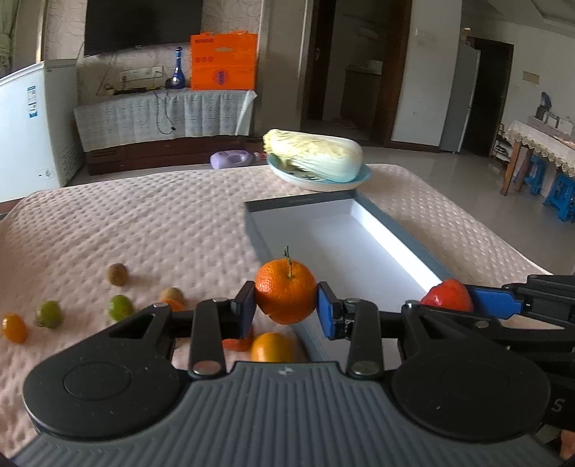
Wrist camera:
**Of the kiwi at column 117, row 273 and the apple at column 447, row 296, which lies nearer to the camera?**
the apple

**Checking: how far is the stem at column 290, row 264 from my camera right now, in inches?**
5.9 inches

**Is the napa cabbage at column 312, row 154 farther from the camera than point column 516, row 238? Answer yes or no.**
no

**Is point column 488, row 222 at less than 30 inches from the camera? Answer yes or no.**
no

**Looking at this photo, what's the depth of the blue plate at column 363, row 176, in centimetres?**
49.0 centimetres

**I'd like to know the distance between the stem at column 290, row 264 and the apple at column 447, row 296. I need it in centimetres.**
9.2 centimetres

